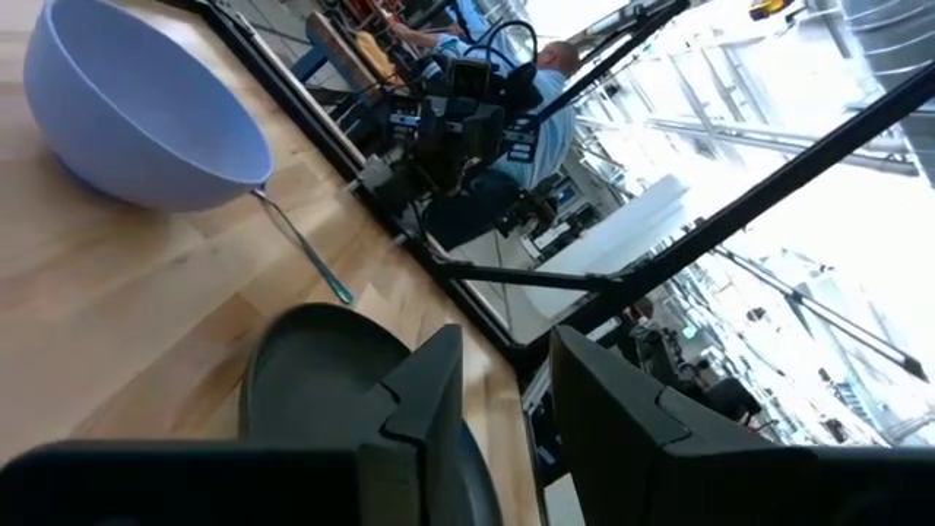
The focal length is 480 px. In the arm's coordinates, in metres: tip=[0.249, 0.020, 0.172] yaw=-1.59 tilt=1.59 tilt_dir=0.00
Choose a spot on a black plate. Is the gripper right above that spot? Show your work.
Black plate: at (329, 352)
Where the gripper would land: below the picture
Error right in the picture ≈ 0.026 m
Error up in the picture ≈ 0.250 m
Picture right, in the arm's axes = (cos(yaw), sin(yaw)) = (cos(-1.59), sin(-1.59)) = (-0.019, -1.000)
Picture up, in the arm's axes = (-sin(yaw), cos(yaw)) = (1.000, -0.019)
Move = error right × picture right + error up × picture up = 0.026 × (-0.019, -1.000) + 0.250 × (1.000, -0.019) = (0.250, -0.031) m
Target = tip + move = (0.249, 0.020) + (0.250, -0.031) = (0.499, -0.011) m
Length of the move = √(0.250² + (-0.031)²) = 0.252 m
Lined up (within 0.02 m)? 0.252 ≥ 0.02, so no
